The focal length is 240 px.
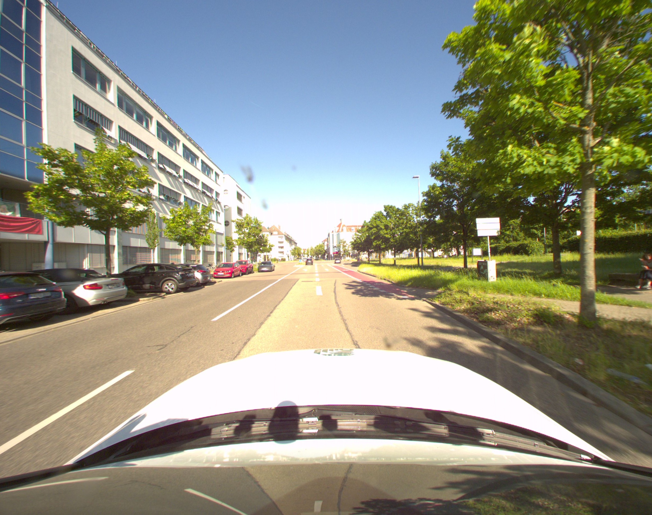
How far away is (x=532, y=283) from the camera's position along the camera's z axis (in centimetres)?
832

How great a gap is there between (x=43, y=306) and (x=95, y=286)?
5.99ft

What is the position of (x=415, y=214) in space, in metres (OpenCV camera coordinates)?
(9.86, -4.72, 28.34)

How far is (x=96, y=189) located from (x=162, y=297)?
17.3 feet

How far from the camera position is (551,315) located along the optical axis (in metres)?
5.03

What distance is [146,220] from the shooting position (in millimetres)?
11403

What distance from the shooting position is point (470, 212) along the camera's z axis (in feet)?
43.4

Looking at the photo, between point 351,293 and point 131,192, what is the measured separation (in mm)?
9963

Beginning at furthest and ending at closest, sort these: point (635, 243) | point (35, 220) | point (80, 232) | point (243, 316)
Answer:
1. point (635, 243)
2. point (80, 232)
3. point (35, 220)
4. point (243, 316)

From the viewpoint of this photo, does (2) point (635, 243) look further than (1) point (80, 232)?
Yes

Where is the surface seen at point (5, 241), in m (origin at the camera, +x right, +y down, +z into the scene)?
(-20.38, -0.90, 15.29)

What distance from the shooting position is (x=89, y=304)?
7834 mm

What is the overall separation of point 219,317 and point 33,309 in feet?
14.4

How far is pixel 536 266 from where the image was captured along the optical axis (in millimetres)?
17712

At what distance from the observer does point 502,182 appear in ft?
19.9

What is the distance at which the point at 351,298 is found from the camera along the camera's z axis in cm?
931

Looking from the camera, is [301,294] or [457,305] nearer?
[457,305]

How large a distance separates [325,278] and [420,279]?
8037 millimetres

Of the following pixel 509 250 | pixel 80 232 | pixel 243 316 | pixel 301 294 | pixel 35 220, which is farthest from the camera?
pixel 509 250

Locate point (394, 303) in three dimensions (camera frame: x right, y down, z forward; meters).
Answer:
(2.12, 1.55, 8.12)

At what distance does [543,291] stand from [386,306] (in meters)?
5.07

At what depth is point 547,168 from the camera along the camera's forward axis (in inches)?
168

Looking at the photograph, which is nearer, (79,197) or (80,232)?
(79,197)
